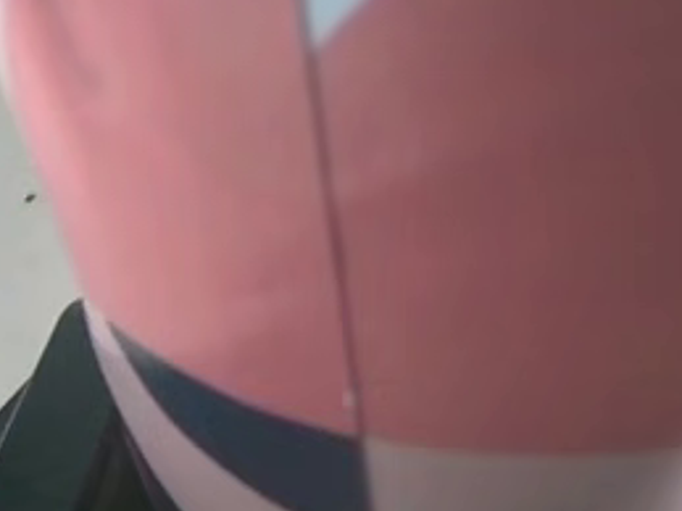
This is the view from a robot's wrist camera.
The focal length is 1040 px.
**Question:** distance the tube seen at 559,133 and the spot at 59,467
Round it. Reply in plain English.
**Answer:** Taking depth into account, the tube seen at 559,133 and the spot at 59,467 are 4 centimeters apart.

**Question:** what's the real distance the spot at 51,507 to the spot at 101,377
Round it. Reply in plain English.
**Answer:** The real-world distance between the spot at 51,507 and the spot at 101,377 is approximately 1 centimeter.

**Question:** Quick one: depth of the tube seen at 559,133? Round it. Reply in plain English.
**Answer:** The camera's distance to the tube seen at 559,133 comes out to 4 centimeters.

**Question:** How far away from the viewer does the spot at 470,204 sit? Round it. Reply in plain English.
**Answer:** The camera sees the spot at 470,204 at a depth of 5 centimeters.

**Question:** which is nearer, the spot at 514,209 or the spot at 101,377
Reply in plain English.
**Answer:** Of the spot at 514,209 and the spot at 101,377, nearest the camera position is the spot at 514,209.

